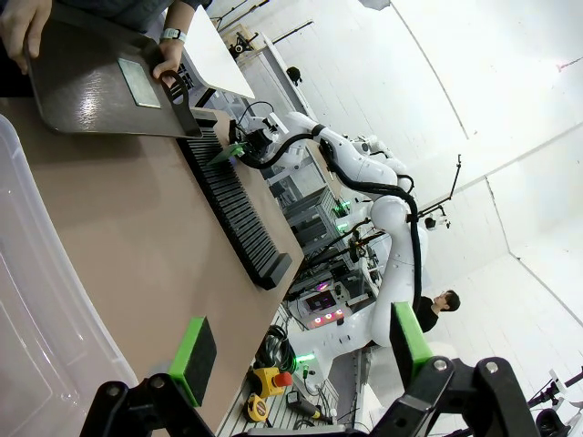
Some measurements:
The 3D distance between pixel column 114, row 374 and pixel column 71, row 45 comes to 0.53 m.
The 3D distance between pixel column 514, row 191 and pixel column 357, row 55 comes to 2.83 m.
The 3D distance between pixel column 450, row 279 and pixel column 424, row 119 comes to 2.37 m.
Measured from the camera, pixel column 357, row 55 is 3.82 m away.
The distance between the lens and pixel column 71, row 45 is 0.42 m.
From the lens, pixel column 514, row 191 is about 3.87 m away.
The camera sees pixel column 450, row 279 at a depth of 4.53 m.
